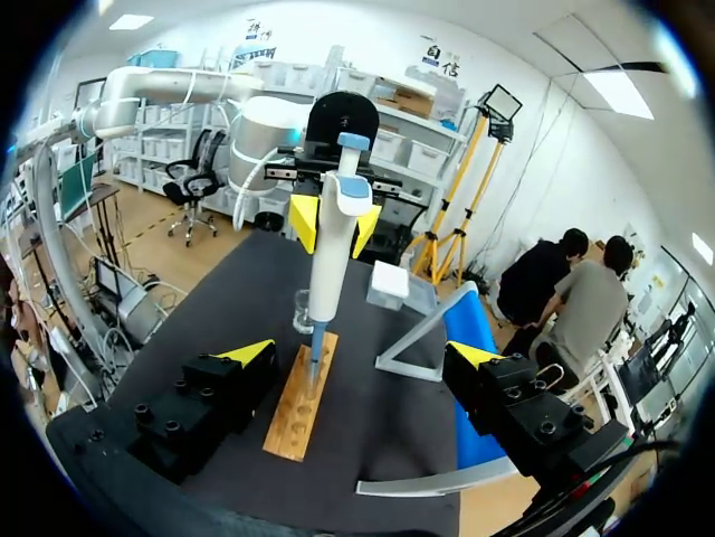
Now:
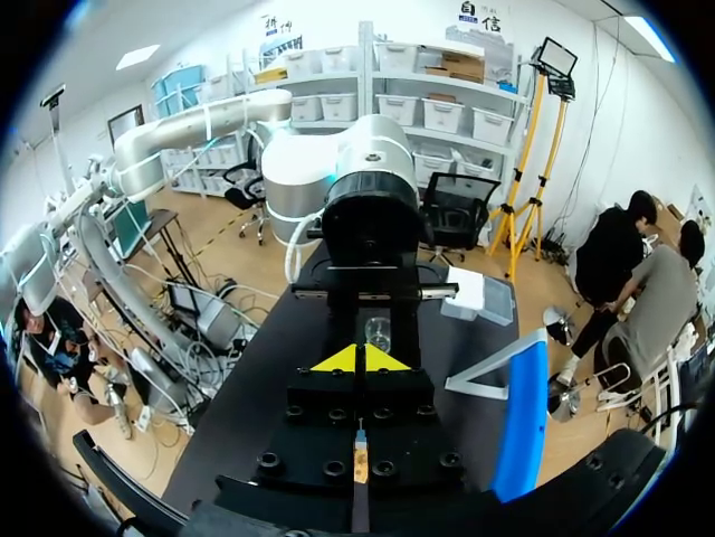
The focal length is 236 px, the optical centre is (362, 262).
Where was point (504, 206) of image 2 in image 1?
[428, 233]
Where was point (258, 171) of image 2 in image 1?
[199, 170]
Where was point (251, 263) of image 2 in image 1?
[176, 262]
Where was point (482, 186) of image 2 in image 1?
[409, 211]
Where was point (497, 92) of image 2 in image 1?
[439, 128]
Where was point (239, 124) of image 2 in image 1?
[214, 98]
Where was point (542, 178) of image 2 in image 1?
[468, 211]
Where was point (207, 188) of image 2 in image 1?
[145, 181]
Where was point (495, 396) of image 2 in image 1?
[428, 377]
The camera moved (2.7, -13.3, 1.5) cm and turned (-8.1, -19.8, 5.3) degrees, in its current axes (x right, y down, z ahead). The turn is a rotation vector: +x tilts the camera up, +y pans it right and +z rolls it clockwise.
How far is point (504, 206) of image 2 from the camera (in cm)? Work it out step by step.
In image 1: (428, 233)
Lens distortion: too large to triangulate
Estimated depth ~ 147.5 cm
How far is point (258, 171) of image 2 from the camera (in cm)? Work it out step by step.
In image 1: (199, 170)
Lens distortion: too large to triangulate
Estimated depth ~ 194.9 cm
